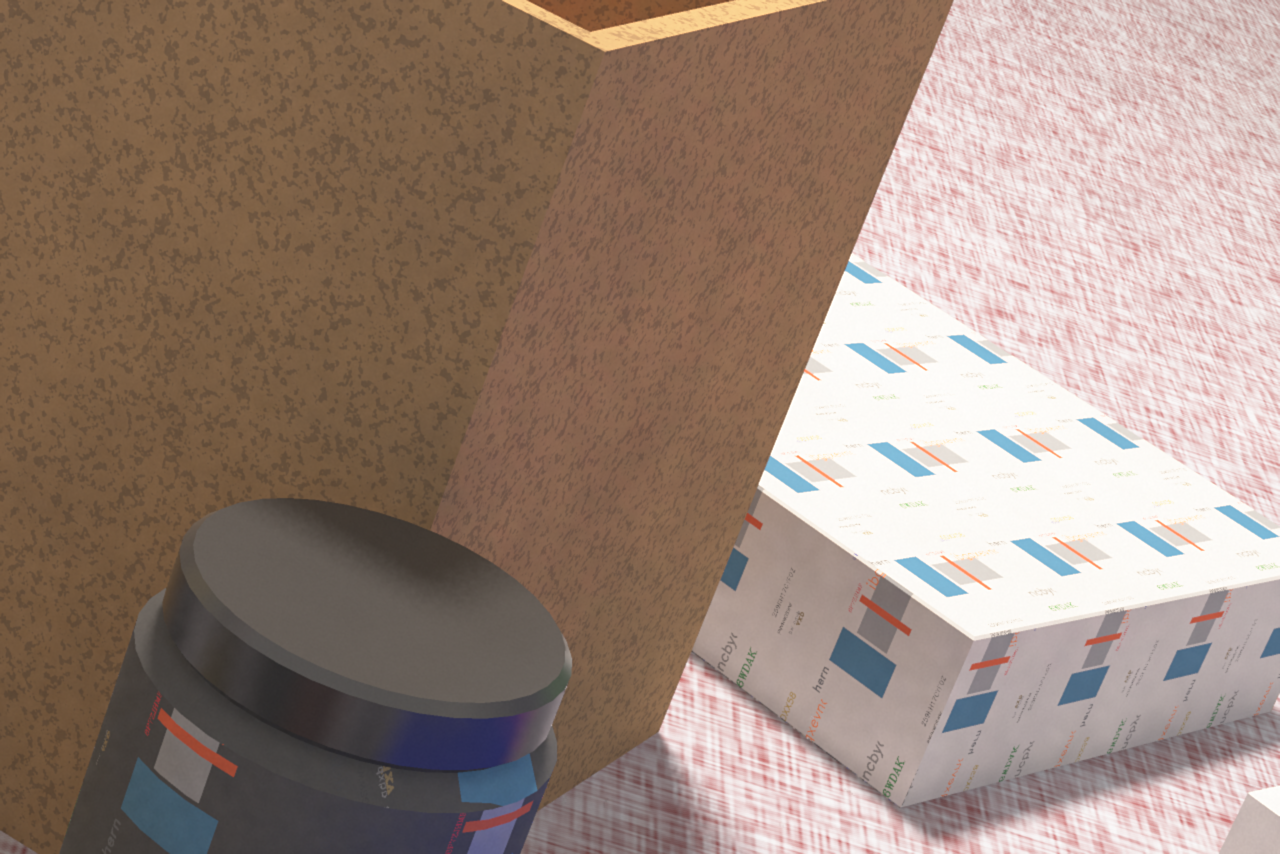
If you stretched a string from the spot at pixel (298, 278) straight to the jar located at (326, 696), how long would it be?
0.117 metres
Report the depth value at the jar located at (326, 696).
0.595 metres
Which object has the greater depth, the spot at pixel (516, 621) or the spot at pixel (980, 97)?
the spot at pixel (980, 97)
Could you tell me how far apart the spot at pixel (60, 433) and the spot at pixel (1251, 448) really are?
0.671 metres
Depth-wise, the spot at pixel (727, 753) or the spot at pixel (60, 433): which comes first?
the spot at pixel (60, 433)
The spot at pixel (1251, 448) or the spot at pixel (247, 524), which one's closer?
the spot at pixel (247, 524)
